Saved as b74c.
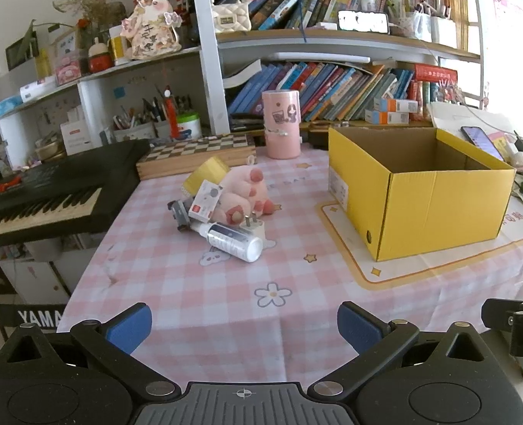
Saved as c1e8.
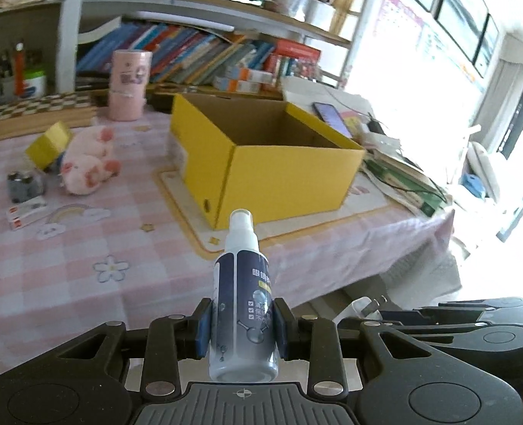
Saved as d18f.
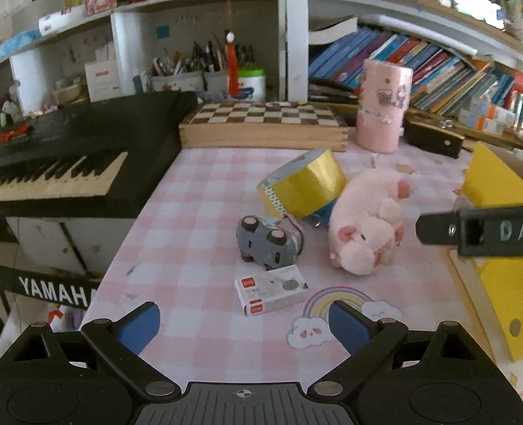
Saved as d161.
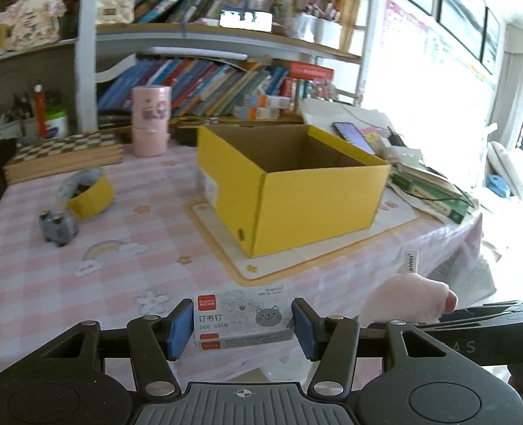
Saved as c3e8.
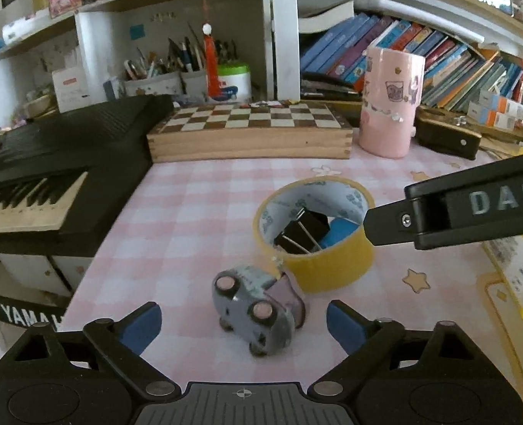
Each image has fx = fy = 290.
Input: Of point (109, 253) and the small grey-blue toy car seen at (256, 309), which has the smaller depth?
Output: the small grey-blue toy car seen at (256, 309)
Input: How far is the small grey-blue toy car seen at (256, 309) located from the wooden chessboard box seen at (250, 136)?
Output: approx. 10.8 inches
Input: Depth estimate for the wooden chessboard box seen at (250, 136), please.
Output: approx. 14.9 inches
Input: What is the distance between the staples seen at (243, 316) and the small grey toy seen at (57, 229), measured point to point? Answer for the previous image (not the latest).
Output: approx. 12.7 inches
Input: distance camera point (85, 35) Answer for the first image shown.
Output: approx. 29.0 inches
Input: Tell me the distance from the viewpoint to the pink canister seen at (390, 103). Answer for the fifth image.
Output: approx. 14.1 inches
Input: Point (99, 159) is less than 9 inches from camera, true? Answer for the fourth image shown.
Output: no
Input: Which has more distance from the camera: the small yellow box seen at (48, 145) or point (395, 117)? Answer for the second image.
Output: point (395, 117)
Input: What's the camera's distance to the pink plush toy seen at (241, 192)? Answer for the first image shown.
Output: approx. 16.4 inches
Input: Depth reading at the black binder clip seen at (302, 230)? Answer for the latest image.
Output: approx. 8.8 inches
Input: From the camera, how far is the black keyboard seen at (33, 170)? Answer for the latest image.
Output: approx. 14.6 inches
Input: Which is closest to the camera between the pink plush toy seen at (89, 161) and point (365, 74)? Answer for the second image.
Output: the pink plush toy seen at (89, 161)
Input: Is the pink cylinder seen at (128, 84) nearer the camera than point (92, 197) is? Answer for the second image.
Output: no
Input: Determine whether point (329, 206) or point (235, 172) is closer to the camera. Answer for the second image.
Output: point (235, 172)
